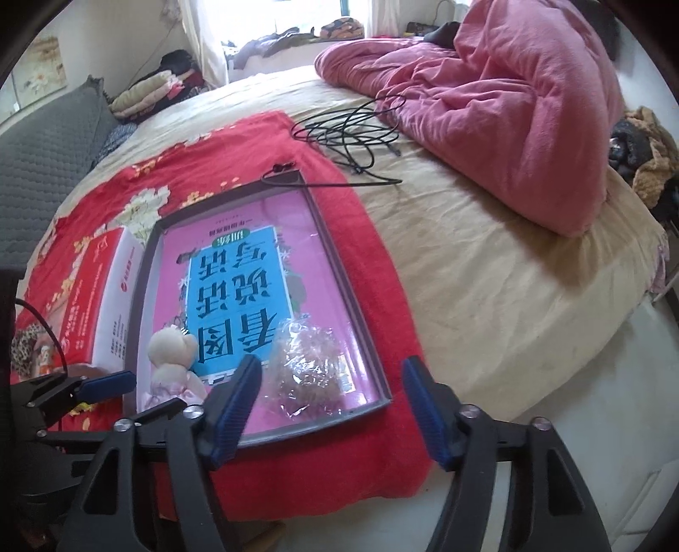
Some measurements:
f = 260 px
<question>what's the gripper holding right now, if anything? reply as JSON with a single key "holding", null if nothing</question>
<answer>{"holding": null}</answer>
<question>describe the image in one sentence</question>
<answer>A gripper with blue-tipped fingers is in front of a bed in a bright room, where a grey-rimmed tray with a purple and blue Chinese-text cover, a small pale figure and a clear plastic bag sits on a red cloth, with a black cable and a pink quilt further back.</answer>
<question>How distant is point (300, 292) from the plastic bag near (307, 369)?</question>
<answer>9.5cm</answer>
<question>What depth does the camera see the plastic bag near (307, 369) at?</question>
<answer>16.9cm</answer>
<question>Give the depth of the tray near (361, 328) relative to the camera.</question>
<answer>19.5cm</answer>
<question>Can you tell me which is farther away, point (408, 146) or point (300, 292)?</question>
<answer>point (408, 146)</answer>
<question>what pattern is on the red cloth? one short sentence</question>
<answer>It has a floral pattern in white and yellow.</answer>
